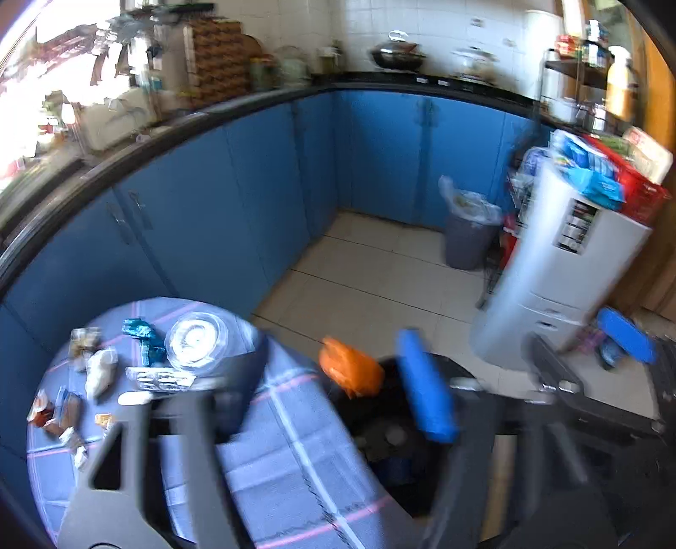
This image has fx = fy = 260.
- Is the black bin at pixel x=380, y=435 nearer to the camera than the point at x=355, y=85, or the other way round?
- The black bin at pixel x=380, y=435.
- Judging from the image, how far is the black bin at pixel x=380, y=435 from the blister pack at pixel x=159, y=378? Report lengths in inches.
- About 16.1 inches.
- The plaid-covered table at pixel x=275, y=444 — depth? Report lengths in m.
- About 0.198 metres.
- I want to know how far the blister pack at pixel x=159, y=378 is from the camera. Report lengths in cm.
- About 20.9 centimetres.
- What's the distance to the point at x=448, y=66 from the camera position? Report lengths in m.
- About 1.026 metres.
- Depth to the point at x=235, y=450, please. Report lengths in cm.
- About 19.0 centimetres.
